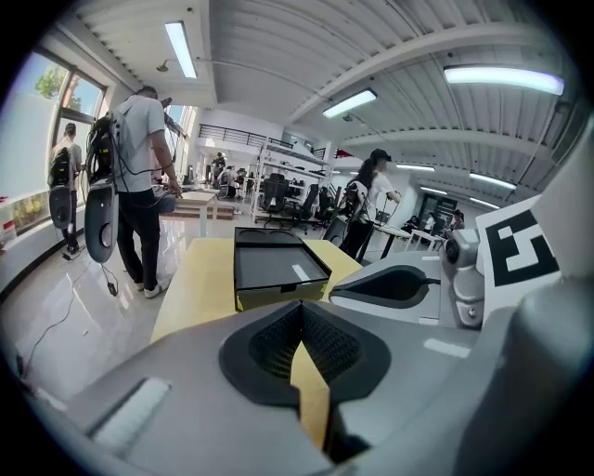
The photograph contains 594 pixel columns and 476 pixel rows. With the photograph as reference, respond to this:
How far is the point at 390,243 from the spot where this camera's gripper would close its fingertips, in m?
10.922

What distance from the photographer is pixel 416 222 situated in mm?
18916

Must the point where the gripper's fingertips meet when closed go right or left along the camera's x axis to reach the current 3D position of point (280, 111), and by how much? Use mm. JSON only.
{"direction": "left", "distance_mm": 2068}

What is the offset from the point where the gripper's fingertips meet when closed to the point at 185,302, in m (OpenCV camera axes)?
(-1.091, 0.571, 0.888)

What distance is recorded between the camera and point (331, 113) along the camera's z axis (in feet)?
29.670

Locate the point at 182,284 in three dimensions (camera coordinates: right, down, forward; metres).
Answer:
(-1.271, 0.528, 1.172)

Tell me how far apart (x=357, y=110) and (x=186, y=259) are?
48.714 feet

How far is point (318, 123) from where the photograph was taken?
12550 millimetres

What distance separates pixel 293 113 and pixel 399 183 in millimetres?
17944

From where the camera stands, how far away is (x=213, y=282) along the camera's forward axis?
1.358 m

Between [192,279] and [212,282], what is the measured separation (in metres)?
0.240

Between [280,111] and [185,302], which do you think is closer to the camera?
[185,302]

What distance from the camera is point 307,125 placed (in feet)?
43.394

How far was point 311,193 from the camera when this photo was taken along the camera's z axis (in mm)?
13942

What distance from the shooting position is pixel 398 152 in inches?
560.18

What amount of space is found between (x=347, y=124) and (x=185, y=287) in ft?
55.708

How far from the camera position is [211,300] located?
1129mm

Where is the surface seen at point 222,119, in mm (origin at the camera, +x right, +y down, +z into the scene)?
(-9639, -14011, 12637)

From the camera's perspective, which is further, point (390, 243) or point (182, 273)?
point (390, 243)

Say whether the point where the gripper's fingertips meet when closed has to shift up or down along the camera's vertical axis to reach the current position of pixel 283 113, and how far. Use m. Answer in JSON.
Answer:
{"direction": "up", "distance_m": 12.155}

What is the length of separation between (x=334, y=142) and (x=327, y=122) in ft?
13.059

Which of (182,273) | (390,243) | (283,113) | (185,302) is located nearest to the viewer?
(185,302)

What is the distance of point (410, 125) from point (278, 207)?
14638mm

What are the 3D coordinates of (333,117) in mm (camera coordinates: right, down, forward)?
(3072, -11463, 11075)

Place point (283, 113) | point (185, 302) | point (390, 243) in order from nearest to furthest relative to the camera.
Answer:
point (185, 302) < point (390, 243) < point (283, 113)

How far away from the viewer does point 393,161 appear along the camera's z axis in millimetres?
16843

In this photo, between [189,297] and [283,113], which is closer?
[189,297]
